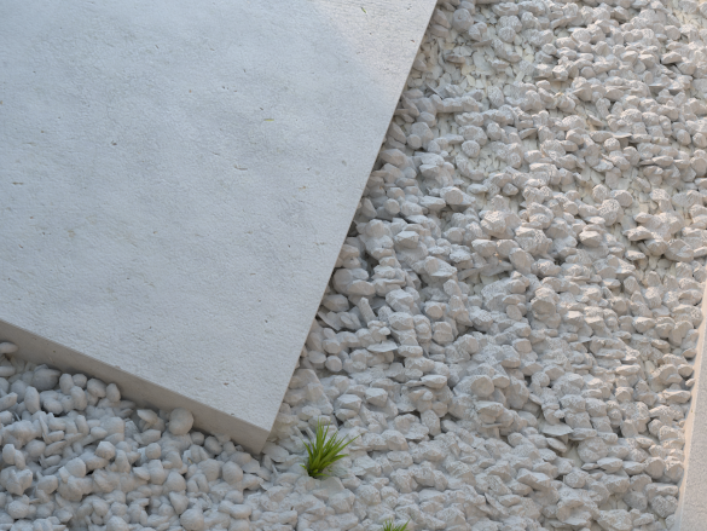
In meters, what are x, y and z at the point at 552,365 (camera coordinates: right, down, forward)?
(0.42, 0.21, 2.29)

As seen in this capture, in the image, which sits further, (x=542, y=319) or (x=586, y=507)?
(x=542, y=319)

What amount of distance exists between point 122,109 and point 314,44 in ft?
1.67

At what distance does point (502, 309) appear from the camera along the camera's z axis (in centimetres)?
234

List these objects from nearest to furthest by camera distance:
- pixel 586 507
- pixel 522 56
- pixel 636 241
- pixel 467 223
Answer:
1. pixel 586 507
2. pixel 467 223
3. pixel 636 241
4. pixel 522 56

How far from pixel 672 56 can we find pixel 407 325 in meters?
1.28

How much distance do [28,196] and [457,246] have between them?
36.7 inches

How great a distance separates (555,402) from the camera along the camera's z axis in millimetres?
2246

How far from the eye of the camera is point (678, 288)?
253cm

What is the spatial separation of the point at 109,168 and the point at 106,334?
1.26 feet

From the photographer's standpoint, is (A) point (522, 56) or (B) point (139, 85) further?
(A) point (522, 56)

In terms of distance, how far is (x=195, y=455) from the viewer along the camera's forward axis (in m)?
1.93

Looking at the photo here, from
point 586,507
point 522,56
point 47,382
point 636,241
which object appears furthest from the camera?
point 522,56

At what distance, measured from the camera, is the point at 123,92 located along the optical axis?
226cm

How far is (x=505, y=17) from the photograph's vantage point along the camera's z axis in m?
2.90

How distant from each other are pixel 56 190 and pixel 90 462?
562mm

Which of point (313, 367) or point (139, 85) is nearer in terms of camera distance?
point (313, 367)

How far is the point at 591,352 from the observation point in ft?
7.80

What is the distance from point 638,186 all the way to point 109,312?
1.41 m

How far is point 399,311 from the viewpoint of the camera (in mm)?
2230

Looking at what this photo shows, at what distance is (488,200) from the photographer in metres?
2.54

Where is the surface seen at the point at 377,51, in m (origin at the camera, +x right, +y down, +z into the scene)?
(0.05, -0.50, 2.55)

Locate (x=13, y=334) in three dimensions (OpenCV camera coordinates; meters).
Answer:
(-0.62, 0.13, 1.92)
